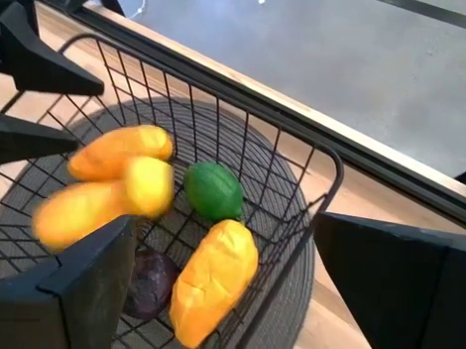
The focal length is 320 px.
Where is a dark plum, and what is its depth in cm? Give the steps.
Position in the image: (146, 280)
Endpoints: (139, 318), (160, 253)
Span in pixels = sqrt((160 - 139)**2 + (318 - 253)**2) = 68 px
Actual span ~ 5.8 cm
Distance = focal length * actual span / span in pixels = 320 * 5.8 / 68 = 27.3 cm
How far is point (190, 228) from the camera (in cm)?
35.4
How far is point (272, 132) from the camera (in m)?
0.39
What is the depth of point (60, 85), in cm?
22.8
